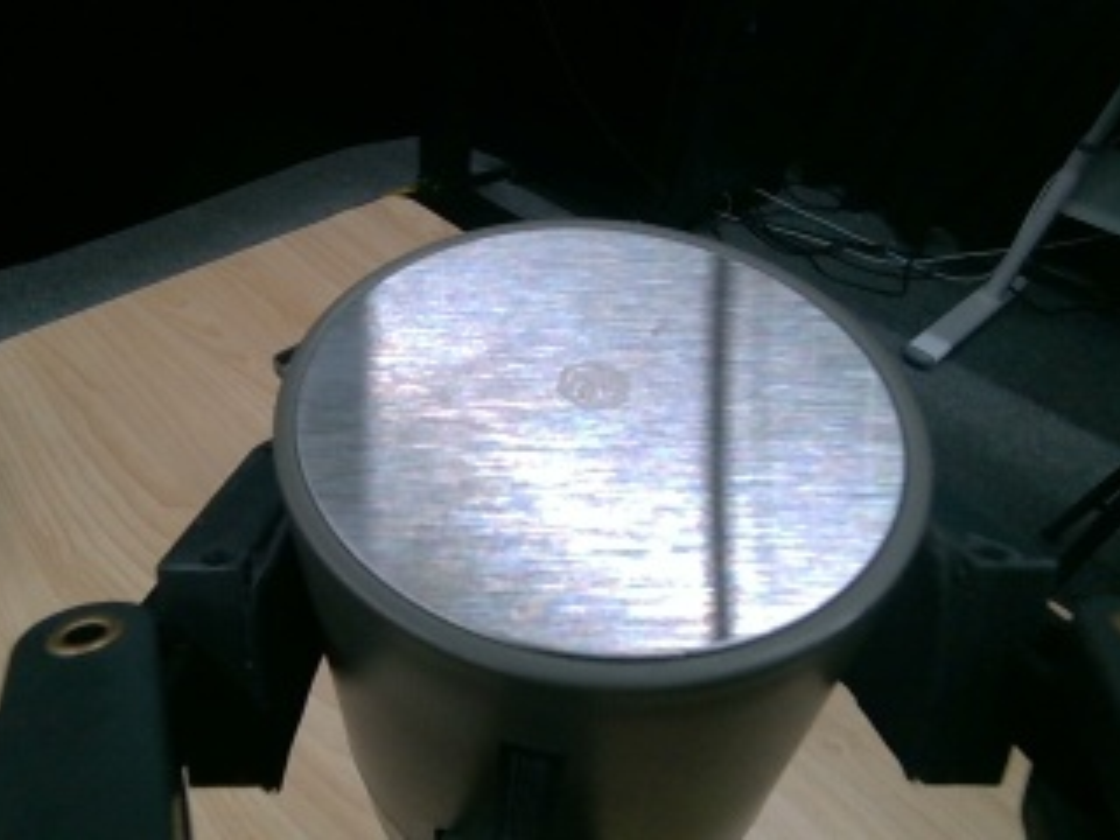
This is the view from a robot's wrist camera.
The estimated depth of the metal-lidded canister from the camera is 7 cm.
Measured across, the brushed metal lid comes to 6 cm.
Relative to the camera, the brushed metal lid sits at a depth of 7 cm.
